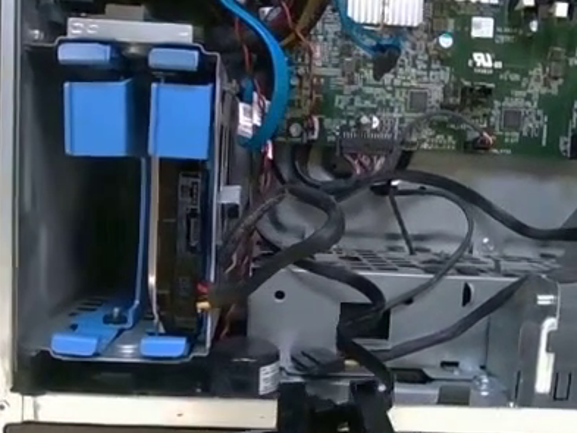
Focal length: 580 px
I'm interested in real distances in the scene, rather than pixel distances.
<question>What is the Euclidean distance between point <27, 311> and point <444, 328>?</question>
<answer>184mm</answer>
<question>Give the range difference of point <426, 137> relative to point <401, 408>.</question>
<answer>146mm</answer>
<question>For this image, determine the depth of point <27, 311>.</question>
<answer>214mm</answer>
